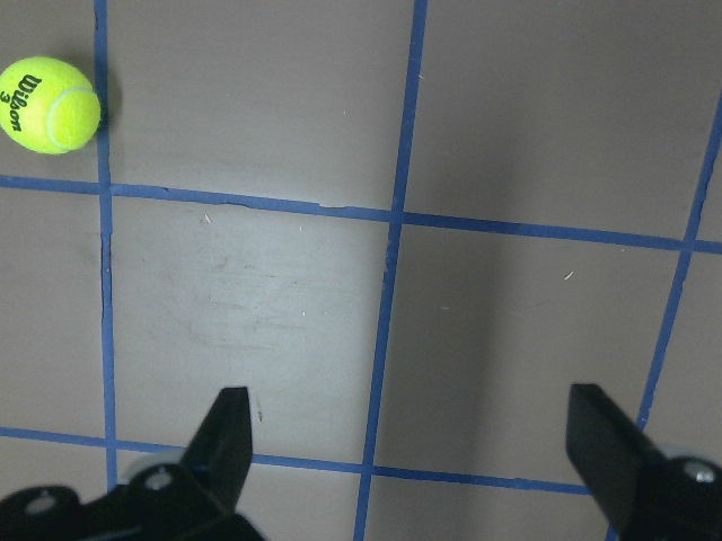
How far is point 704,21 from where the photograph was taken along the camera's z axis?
1.277 feet

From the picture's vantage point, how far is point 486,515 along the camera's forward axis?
0.50 meters

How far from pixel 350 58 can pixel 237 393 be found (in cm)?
32.6

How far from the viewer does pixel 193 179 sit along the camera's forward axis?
425 mm

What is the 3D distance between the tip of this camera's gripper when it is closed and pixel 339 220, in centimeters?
28.6

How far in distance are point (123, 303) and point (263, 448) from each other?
0.590 ft

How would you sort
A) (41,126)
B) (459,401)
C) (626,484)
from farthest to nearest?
(459,401), (41,126), (626,484)

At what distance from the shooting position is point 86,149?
1.381 ft

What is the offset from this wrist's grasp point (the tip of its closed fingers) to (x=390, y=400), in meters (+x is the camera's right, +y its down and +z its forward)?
(0.007, 0.080, 0.313)

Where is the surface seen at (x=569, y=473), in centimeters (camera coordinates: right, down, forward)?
(18.4, 19.0, 48.8)

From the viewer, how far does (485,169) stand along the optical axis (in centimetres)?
41.9

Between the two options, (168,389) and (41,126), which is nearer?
(41,126)

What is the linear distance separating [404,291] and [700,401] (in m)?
0.28

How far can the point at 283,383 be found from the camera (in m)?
0.47

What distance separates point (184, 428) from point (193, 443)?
0.41 m

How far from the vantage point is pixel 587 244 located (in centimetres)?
43.3

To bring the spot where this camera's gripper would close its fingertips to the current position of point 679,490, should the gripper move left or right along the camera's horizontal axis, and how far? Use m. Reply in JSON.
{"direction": "right", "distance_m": 0.044}

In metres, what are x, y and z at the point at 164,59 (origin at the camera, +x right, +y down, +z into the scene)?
(-0.157, -0.160, 0.403)

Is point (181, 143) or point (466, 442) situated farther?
point (466, 442)

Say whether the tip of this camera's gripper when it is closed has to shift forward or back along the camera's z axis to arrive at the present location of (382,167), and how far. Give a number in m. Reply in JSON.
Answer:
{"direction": "forward", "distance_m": 0.261}

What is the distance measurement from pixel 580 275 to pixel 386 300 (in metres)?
0.16

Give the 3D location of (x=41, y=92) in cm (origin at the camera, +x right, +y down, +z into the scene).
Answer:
(-22.2, -11.9, 35.5)

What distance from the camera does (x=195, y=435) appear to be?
0.12m

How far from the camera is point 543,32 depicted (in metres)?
0.39

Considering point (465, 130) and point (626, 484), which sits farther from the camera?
point (465, 130)

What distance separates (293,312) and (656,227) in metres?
0.31

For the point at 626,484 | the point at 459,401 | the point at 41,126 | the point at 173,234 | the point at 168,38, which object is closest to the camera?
the point at 626,484
